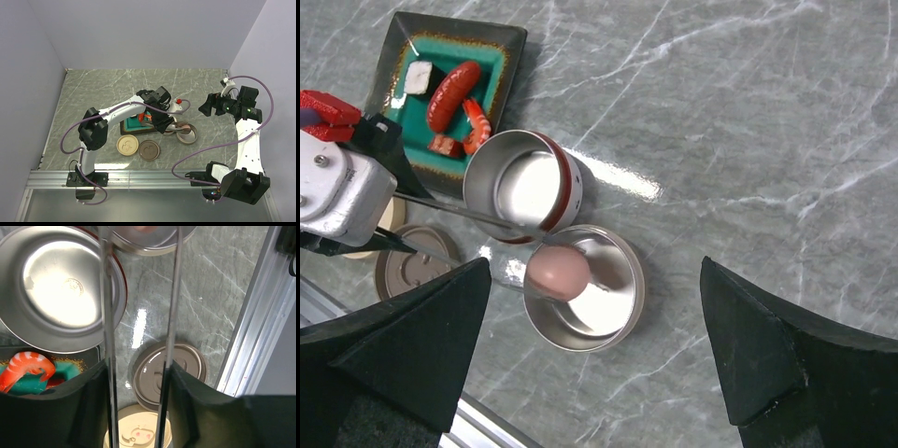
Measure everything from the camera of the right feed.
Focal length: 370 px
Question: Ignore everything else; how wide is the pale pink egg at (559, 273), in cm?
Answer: 5.1

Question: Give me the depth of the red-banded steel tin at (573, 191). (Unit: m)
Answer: 0.359

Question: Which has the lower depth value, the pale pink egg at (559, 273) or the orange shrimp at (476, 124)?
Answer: pale pink egg

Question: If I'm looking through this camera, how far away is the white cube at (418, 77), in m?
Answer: 0.437

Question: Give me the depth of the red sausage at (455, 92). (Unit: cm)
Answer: 42.2

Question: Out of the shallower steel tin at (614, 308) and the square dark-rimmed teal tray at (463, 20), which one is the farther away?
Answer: square dark-rimmed teal tray

